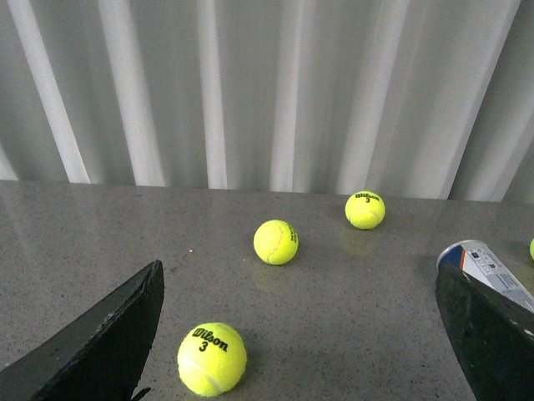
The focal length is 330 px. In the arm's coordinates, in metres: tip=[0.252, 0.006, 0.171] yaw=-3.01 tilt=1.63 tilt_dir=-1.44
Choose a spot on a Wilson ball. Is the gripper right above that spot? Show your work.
Wilson ball: at (212, 358)
Spot straight below the gripper: below the picture
Error right in the picture ≈ -0.055 m
Error up in the picture ≈ 0.129 m
Picture right, in the arm's axes = (cos(yaw), sin(yaw)) = (cos(-3.01), sin(-3.01)) = (-0.991, -0.131)
Picture up, in the arm's axes = (-sin(yaw), cos(yaw)) = (0.131, -0.991)
Move = error right · picture right + error up · picture up = -0.055 · (-0.991, -0.131) + 0.129 · (0.131, -0.991) = (0.071, -0.121) m
Goal = tip + move = (0.252, 0.006) + (0.071, -0.121) = (0.323, -0.115) m
Distance to move = √(0.071² + (-0.121)²) = 0.140 m
Lined up (within 0.02 m)? 0.140 ≥ 0.02, so no
